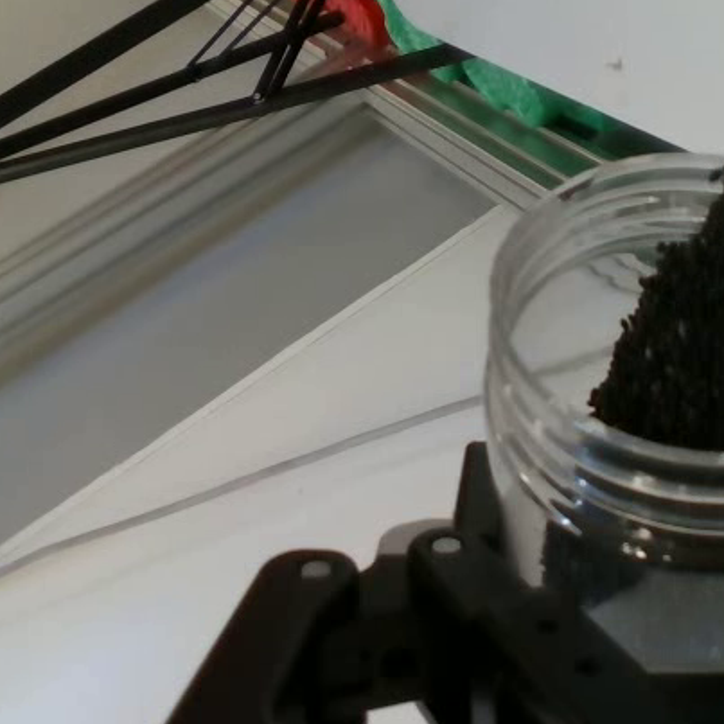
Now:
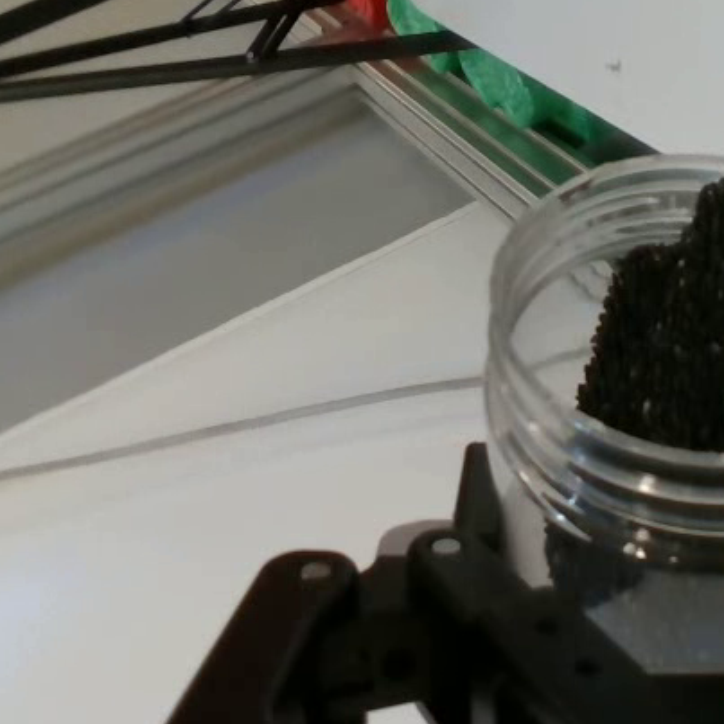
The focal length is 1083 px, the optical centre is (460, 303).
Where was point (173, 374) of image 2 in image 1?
[225, 418]
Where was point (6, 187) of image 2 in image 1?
[40, 255]
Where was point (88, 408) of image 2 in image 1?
[148, 463]
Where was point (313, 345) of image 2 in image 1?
[357, 372]
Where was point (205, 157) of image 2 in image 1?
[229, 197]
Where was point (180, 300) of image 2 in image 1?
[223, 344]
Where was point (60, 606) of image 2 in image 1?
[145, 663]
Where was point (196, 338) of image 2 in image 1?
[243, 379]
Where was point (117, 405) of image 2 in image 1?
[175, 455]
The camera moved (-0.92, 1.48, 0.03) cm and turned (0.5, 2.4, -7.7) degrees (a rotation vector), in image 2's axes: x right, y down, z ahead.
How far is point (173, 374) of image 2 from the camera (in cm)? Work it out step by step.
Same point in image 1: (225, 418)
Lens distortion: small
With the camera's turn undone = (225, 418) rotated by (-0.5, -2.4, 7.7) degrees = (163, 393)
Disparity in y = 393 - 374 = 19 px
Pixels from centre = 393 - 303 = 90 px
Depth = (focal length * move down - pixels from centre * move ahead) / disparity = (1083 * 1.48 - 90 * 0.03) / 19 = (1602.84 - 2.7) / 19 = 1600.14 / 19 = 84.2 cm
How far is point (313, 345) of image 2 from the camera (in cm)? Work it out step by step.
Same point in image 1: (357, 372)
Lens distortion: small
With the camera's turn undone = (357, 372) rotated by (-0.5, -2.4, 7.7) degrees = (302, 364)
Disparity in y = 364 - 345 = 19 px
Pixels from centre = 364 - 303 = 61 px
Depth = (focal length * move down - pixels from centre * move ahead) / disparity = (1083 * 1.48 - 61 * 0.03) / 19 = (1602.84 - 1.83) / 19 = 1601.01 / 19 = 84.3 cm
